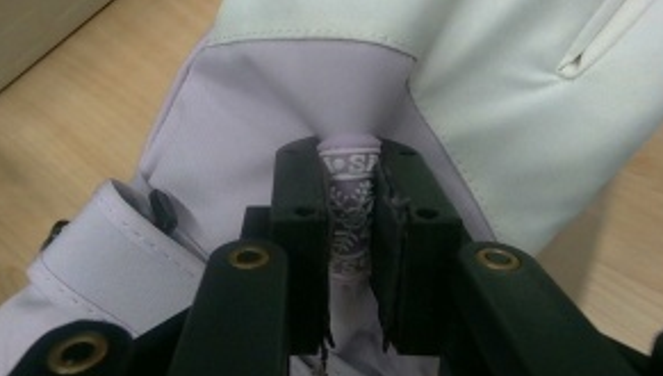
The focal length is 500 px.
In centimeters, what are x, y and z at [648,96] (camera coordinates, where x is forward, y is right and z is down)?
(12.2, 7.5, -2.2)

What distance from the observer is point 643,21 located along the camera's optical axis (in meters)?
0.116

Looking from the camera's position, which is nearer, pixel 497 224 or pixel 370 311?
pixel 370 311

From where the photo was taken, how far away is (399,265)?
79 mm

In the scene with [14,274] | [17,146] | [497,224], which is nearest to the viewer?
[497,224]

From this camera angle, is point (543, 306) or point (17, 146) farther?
point (17, 146)

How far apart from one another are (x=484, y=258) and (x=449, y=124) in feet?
0.180

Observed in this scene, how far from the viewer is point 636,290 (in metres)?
0.278

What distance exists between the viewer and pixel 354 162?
103mm

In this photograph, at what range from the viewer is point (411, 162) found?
0.318 ft

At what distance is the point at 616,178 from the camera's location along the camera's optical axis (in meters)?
0.303

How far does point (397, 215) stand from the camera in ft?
0.269

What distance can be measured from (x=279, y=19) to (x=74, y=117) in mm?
267

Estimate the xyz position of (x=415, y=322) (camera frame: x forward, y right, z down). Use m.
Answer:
(0.081, 0.013, 0.021)

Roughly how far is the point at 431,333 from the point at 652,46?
8.8cm

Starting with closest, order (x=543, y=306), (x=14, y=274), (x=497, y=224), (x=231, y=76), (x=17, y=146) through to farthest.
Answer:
(x=543, y=306) < (x=231, y=76) < (x=497, y=224) < (x=14, y=274) < (x=17, y=146)

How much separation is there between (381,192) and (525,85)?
0.170 feet

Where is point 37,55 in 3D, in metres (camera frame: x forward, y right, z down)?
(0.324, -0.204, -0.092)

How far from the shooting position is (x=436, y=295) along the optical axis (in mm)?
80

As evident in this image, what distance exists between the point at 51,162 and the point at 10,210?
37 millimetres

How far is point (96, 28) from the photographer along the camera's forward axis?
0.344m

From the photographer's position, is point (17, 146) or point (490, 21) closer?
point (490, 21)

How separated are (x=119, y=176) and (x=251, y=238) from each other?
24.6 cm
